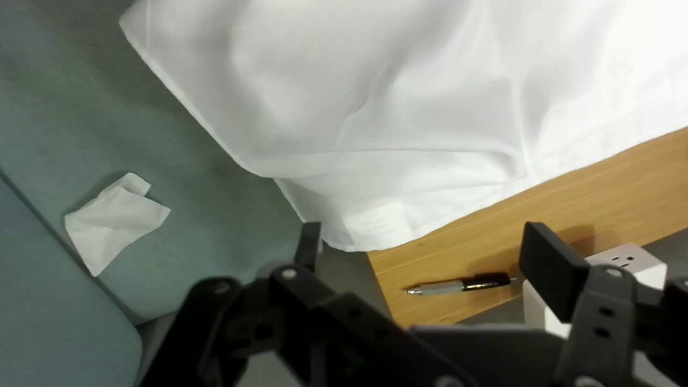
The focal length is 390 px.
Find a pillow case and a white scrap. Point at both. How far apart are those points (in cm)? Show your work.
Pillow case: pixel (377, 101), depth ≈ 32.6 cm
White scrap: pixel (112, 220), depth ≈ 60.1 cm
Difference across the image ≈ 39.9 cm
Depth difference = 60.1 − 32.6 = 27.5 cm
Distance = √(difference across the image² + depth difference²) = √(39.9² + 27.5²) = 48.5 cm
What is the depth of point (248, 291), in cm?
11.6
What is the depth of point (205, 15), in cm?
29.3
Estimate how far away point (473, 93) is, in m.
0.348
